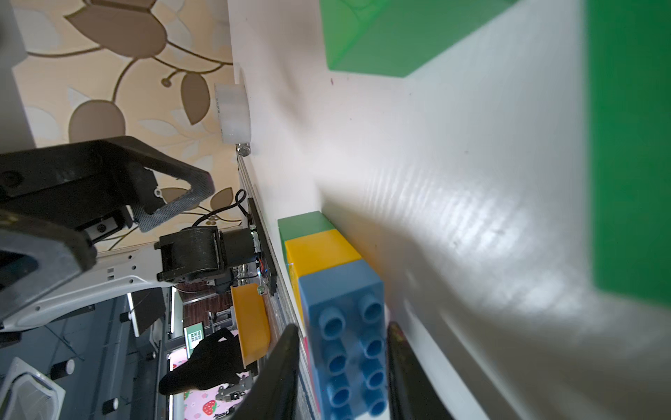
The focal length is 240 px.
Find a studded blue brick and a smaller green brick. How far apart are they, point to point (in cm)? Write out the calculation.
Studded blue brick: pixel (343, 291), depth ≈ 8.2 cm
Smaller green brick: pixel (308, 223), depth ≈ 14.0 cm
Gap in the image plane ≈ 2.7 cm
Depth gap = 14.0 − 8.2 = 5.8 cm
Distance = √(gap in the image plane² + depth gap²) = √(2.7² + 5.8²) = 6.4 cm
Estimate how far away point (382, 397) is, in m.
0.095
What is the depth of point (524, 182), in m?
0.052
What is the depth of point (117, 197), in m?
0.198
